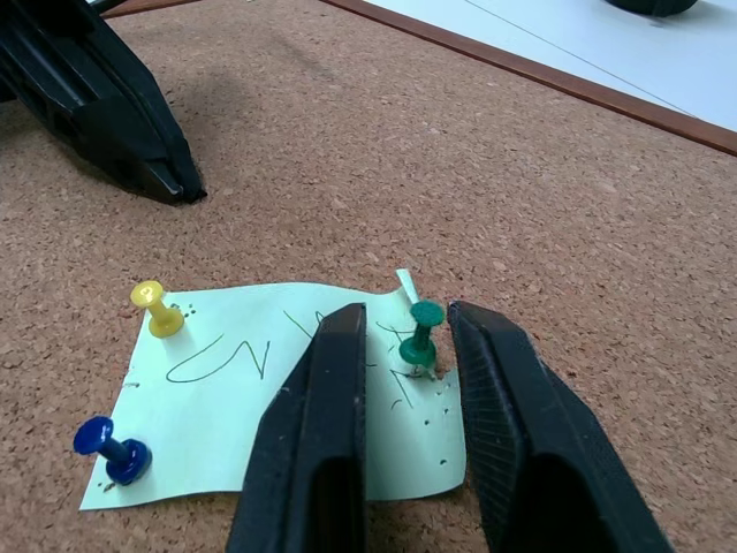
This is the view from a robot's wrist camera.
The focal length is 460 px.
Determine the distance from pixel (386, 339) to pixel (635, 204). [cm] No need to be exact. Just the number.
11

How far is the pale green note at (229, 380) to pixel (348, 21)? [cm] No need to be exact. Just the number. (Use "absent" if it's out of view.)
24

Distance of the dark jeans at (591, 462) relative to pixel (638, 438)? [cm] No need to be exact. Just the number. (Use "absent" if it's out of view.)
absent

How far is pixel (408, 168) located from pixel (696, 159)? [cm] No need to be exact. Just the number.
12

